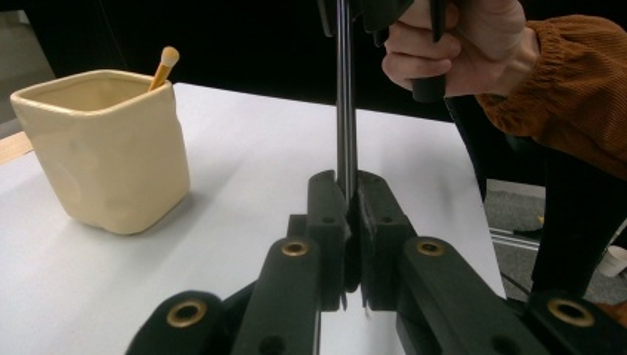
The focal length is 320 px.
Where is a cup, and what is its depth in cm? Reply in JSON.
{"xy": [101, 124], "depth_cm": 20.5}
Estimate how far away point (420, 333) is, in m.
0.065
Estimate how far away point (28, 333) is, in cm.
19.4
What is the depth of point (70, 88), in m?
0.252
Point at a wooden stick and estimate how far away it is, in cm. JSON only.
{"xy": [170, 53], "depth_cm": 24.4}
